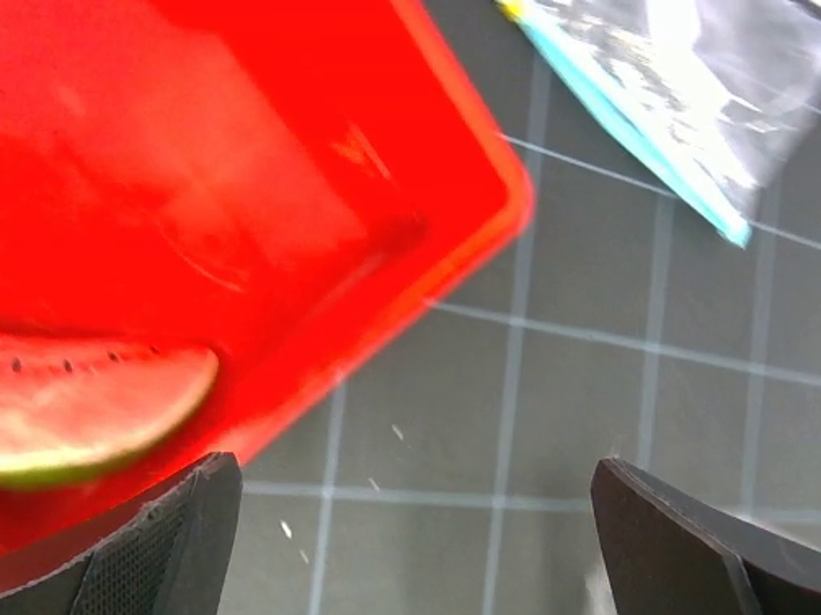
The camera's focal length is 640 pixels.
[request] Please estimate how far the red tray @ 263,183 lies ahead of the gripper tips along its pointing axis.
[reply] About 203 millimetres.
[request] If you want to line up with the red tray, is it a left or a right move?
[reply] Left.
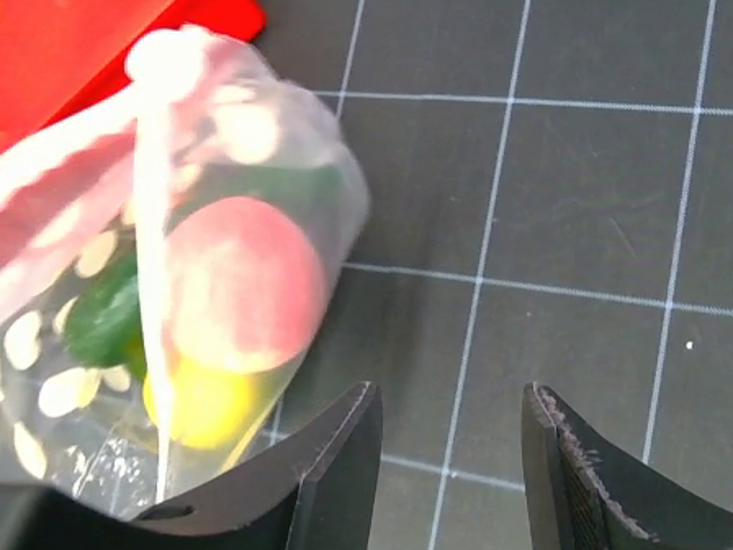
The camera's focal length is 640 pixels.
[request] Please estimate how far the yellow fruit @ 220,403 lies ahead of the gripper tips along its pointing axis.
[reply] About 69 millimetres.
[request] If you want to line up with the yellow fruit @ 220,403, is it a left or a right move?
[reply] Left.
